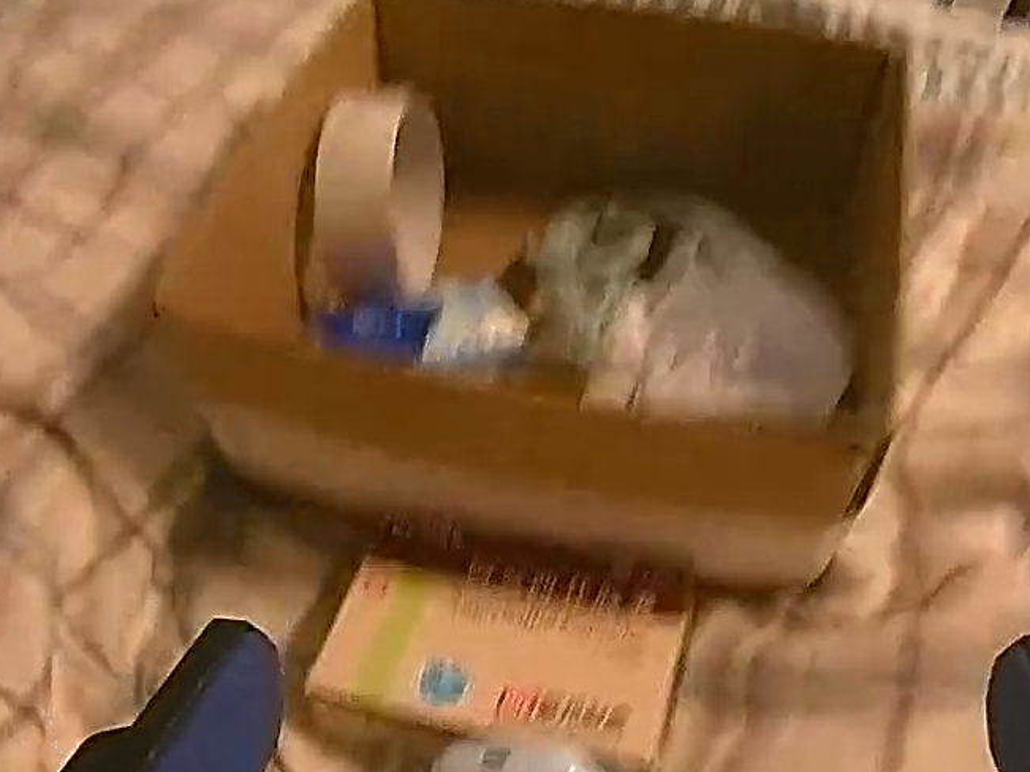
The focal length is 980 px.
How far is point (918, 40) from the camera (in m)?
0.596
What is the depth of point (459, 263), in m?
0.421
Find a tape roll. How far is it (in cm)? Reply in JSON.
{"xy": [380, 158], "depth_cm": 34.7}
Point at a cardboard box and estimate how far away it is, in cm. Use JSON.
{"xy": [556, 102], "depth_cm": 41.0}
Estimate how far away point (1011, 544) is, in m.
0.322
